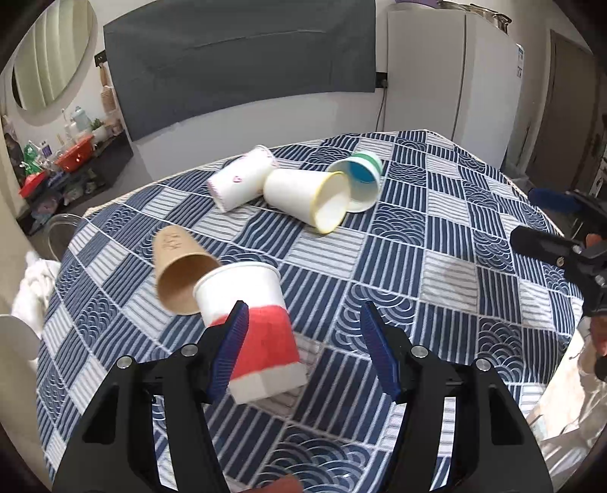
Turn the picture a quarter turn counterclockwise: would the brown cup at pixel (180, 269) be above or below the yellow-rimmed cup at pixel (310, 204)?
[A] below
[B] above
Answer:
[A] below
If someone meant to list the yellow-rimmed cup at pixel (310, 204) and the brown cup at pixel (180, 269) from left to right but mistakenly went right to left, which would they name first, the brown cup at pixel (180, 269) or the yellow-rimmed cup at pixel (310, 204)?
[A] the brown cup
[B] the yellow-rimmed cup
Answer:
[B] the yellow-rimmed cup
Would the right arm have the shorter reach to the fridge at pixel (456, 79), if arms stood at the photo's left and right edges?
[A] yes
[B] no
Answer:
[A] yes
